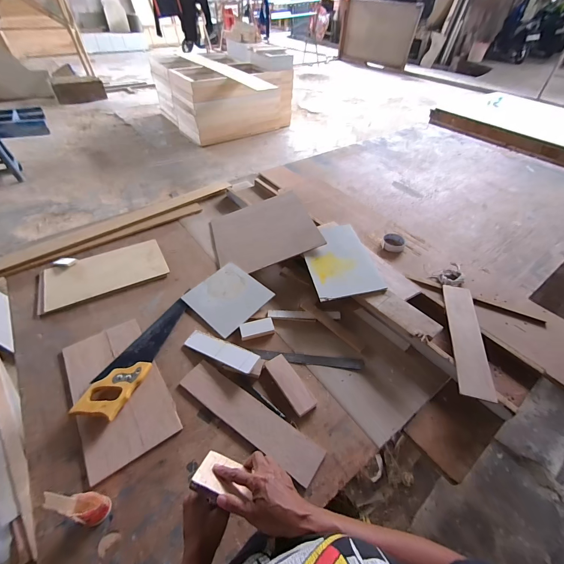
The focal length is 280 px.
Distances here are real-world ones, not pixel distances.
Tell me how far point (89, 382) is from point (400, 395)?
0.724 metres

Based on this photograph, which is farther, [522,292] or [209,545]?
[522,292]

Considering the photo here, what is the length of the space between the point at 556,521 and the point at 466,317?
1.128m

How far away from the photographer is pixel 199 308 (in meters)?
0.824

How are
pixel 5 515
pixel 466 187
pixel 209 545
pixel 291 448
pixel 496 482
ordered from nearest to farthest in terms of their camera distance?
pixel 209 545 < pixel 291 448 < pixel 5 515 < pixel 496 482 < pixel 466 187

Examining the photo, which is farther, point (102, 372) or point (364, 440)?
point (102, 372)

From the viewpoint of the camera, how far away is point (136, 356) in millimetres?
698

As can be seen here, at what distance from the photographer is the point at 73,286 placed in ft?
2.864

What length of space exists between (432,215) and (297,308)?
2.946 ft

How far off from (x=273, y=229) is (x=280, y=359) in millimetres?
503

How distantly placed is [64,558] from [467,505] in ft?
4.666

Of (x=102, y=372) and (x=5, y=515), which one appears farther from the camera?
(x=5, y=515)

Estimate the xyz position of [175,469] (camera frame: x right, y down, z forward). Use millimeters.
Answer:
(-206, 363, 545)

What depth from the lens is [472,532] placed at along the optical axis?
1115 millimetres

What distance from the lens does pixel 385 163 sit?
5.624 ft

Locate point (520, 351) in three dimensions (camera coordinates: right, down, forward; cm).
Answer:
(61.4, 18.0, 72.6)

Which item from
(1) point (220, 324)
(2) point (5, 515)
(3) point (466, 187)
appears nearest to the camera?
(1) point (220, 324)

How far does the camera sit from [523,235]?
1.275m

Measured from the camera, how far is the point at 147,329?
772 mm

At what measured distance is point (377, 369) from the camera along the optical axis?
27.96 inches

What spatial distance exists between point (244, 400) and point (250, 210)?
0.771 m

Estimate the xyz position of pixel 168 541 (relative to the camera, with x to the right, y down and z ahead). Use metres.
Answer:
(-0.190, 0.434, 0.471)

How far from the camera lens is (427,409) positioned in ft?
2.125
